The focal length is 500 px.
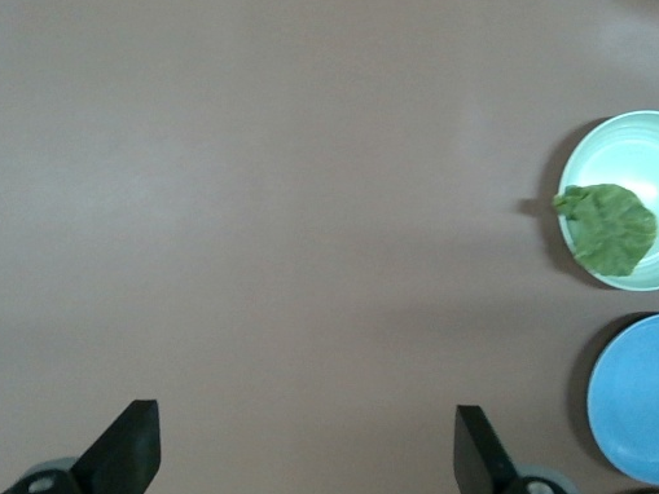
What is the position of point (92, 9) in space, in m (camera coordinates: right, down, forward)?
(-0.249, -0.250, 0.524)

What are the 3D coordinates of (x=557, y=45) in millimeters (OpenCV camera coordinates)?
(256, -226, 551)

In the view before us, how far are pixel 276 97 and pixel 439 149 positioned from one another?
18.7 centimetres

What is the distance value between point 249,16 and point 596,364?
0.539 meters

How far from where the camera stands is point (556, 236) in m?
0.563

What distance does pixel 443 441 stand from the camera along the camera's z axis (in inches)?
22.33

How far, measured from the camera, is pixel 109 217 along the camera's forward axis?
1.759 ft

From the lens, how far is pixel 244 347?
55.1 centimetres

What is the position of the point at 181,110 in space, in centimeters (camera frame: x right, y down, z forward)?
(-15.7, -14.6, 53.4)

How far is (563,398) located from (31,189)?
0.631 m

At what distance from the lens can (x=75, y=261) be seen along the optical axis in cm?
53.7

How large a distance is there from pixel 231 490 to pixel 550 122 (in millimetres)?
544

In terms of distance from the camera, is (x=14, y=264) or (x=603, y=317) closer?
(x=14, y=264)

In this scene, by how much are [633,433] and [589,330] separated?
0.129 m

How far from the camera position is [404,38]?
21.33 inches

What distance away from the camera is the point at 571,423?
1.884 ft

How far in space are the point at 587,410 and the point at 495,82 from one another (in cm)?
39.0

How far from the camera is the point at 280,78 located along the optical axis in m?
0.537

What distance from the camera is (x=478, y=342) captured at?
1.850ft
